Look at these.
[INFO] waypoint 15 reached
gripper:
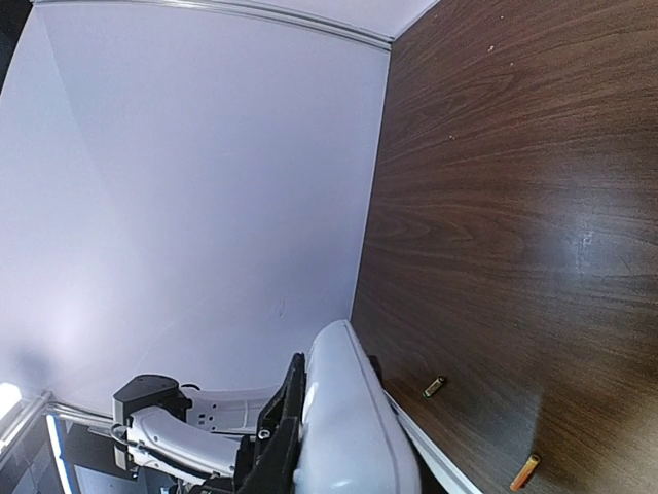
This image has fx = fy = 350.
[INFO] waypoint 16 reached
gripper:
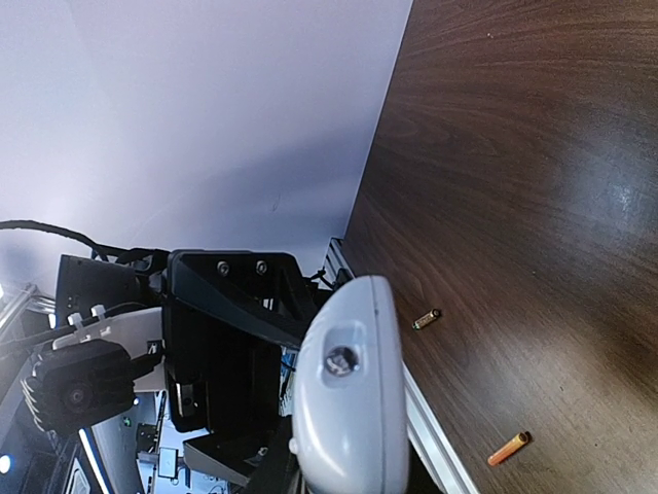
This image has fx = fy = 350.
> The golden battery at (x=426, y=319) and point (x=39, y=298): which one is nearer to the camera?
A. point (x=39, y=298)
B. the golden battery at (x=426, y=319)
B
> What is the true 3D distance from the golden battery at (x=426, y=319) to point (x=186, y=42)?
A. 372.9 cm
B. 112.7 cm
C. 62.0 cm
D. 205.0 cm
C
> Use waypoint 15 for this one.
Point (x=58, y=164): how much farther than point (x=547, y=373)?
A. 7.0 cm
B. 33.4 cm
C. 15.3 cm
B
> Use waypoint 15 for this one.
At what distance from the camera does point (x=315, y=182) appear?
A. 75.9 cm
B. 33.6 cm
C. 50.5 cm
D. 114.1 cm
A
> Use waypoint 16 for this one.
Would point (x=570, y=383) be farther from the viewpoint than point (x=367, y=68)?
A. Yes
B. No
B
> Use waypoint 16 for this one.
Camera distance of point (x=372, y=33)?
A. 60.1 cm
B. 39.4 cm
A
